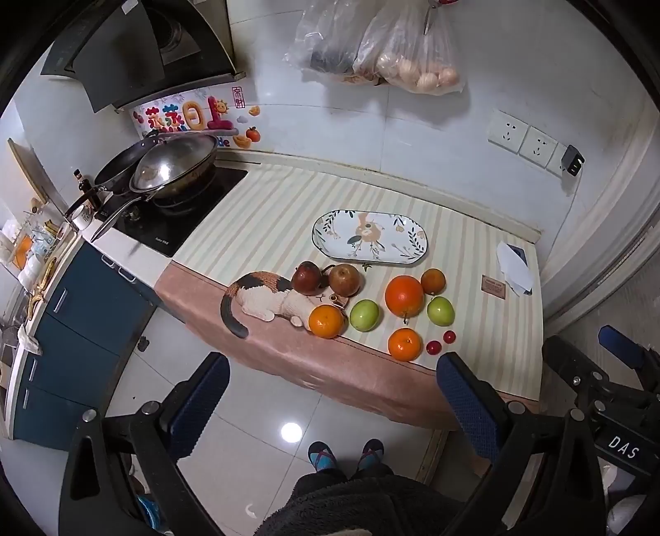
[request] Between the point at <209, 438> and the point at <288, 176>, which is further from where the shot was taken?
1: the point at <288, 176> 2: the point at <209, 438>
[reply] 2
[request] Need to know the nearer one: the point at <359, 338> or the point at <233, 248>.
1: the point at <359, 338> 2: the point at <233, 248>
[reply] 1
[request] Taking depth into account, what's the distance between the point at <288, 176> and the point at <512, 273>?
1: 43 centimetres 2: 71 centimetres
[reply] 2
